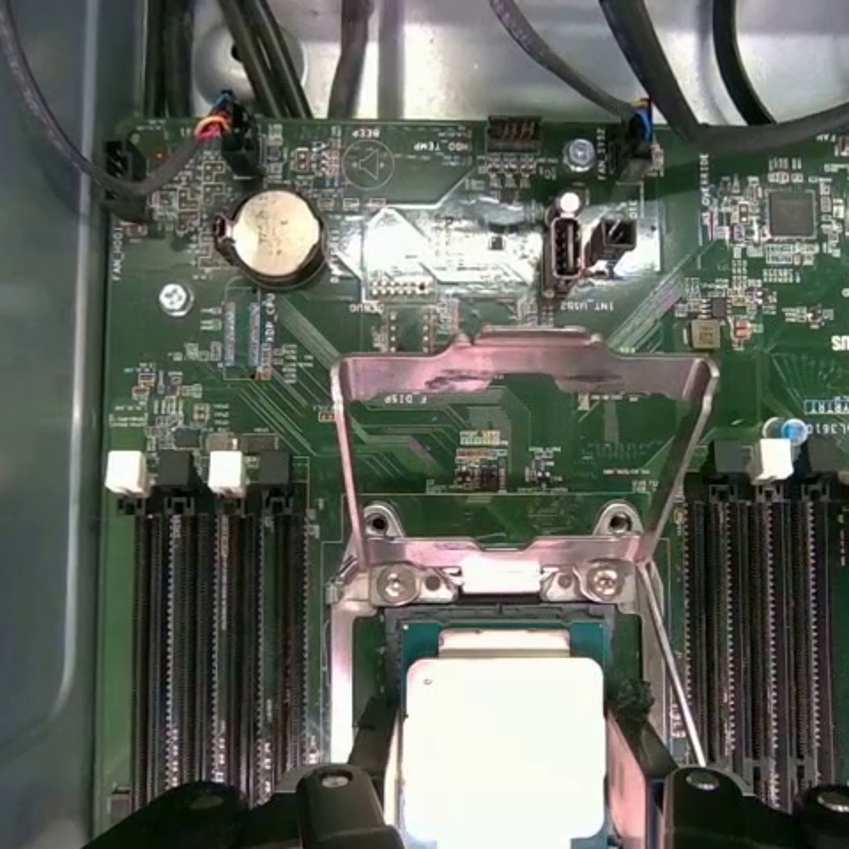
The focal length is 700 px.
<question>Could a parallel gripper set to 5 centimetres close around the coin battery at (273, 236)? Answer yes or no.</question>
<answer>Yes</answer>
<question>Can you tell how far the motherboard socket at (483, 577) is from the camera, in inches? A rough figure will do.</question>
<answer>Around 6 inches.</answer>
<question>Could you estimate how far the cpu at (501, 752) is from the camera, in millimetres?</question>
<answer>The cpu at (501, 752) sits about 145 millimetres away.</answer>
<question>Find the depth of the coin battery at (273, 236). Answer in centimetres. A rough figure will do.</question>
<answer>Approximately 16 centimetres.</answer>
